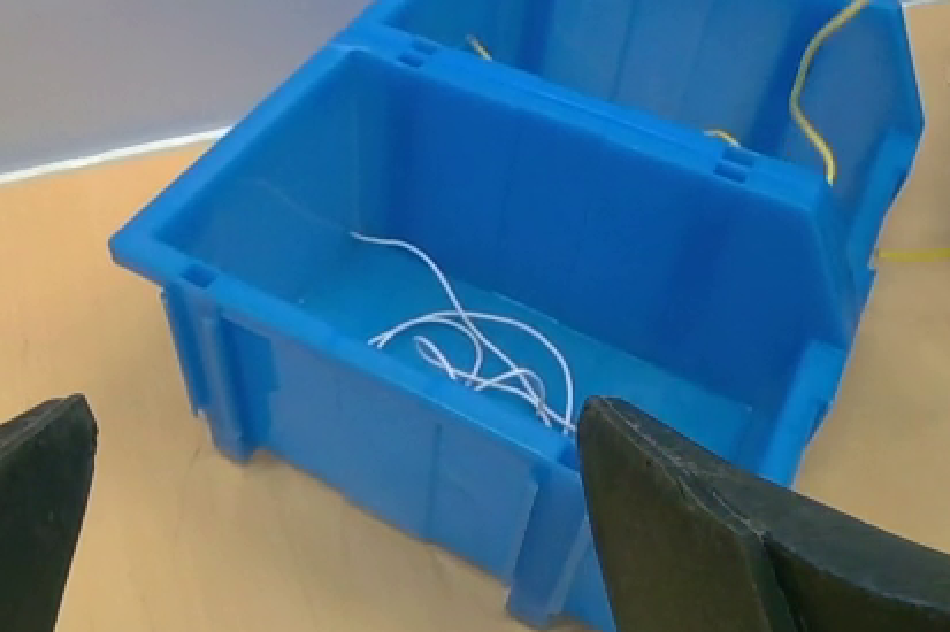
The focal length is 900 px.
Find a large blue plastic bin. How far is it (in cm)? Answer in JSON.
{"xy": [682, 267], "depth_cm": 36.0}
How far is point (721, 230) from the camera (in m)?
0.339
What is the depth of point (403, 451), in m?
0.303
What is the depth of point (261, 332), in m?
0.287
